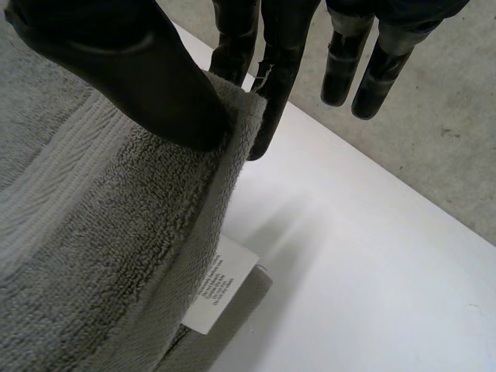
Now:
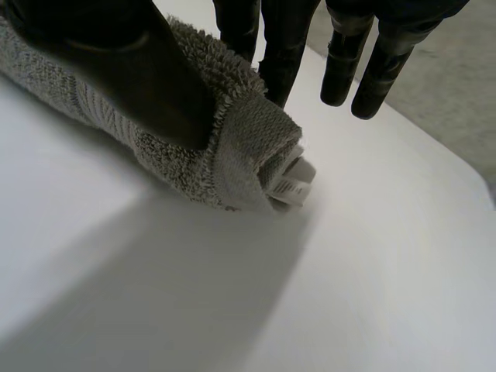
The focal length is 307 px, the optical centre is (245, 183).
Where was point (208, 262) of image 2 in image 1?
out of view
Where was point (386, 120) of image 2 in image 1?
[409, 209]
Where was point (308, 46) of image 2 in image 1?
[316, 120]
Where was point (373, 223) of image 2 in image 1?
out of view
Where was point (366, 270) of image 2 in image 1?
out of view
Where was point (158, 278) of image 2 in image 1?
out of view
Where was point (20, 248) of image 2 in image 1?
out of view
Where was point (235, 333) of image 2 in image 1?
out of view
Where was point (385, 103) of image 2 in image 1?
[405, 183]
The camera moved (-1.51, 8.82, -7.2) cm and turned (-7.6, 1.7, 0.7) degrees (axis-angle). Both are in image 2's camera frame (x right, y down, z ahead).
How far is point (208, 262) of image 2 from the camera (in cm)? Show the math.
In image 1: out of view, so can't triangulate
Estimated depth ≈ 23.8 cm
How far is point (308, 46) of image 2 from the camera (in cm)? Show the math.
In image 1: (316, 120)
Lens distortion: small
Without the rotation = (316, 120) rotated by (7.6, -1.7, -0.7) degrees = (308, 76)
Parallax in y = 76 − 46 = 30 px
Pixels from centre = 76 − 183 = -107 px
Depth = (focal length × move down − pixels from centre × move ahead) / parallax = (307 × 8.82 − (-107) × (-7.2)) / 30 = (2707.74 − 770.4) / 30 = 1937.34 / 30 = 64.6 cm
